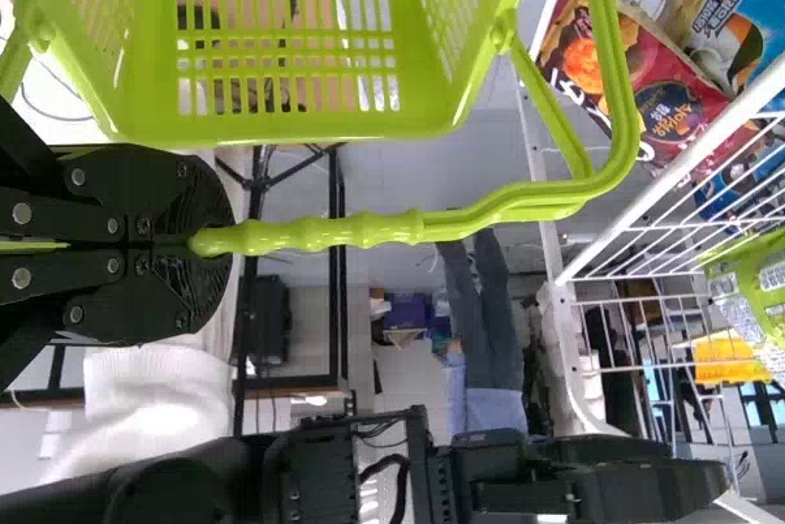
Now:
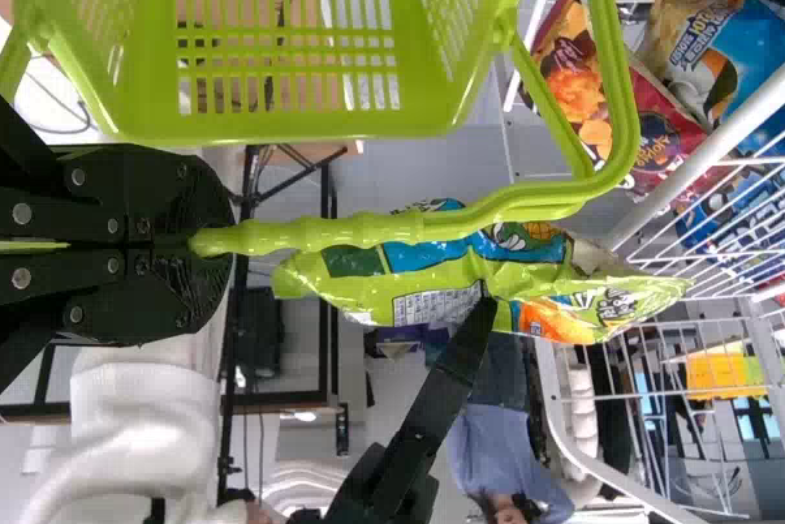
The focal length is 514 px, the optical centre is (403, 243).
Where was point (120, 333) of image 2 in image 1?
on the gripper
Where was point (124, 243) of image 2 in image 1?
on the gripper
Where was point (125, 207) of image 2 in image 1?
on the gripper
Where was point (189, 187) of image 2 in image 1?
on the gripper
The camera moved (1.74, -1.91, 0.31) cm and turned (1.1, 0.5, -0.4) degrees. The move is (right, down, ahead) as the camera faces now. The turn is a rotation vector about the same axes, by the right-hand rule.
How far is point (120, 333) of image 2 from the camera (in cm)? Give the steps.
Same point in image 1: it moves with the camera, so can't triangulate
Depth by eye ≈ 14.9 cm
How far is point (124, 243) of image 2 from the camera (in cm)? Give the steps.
Same point in image 1: it moves with the camera, so can't triangulate
Depth by eye ≈ 14.9 cm
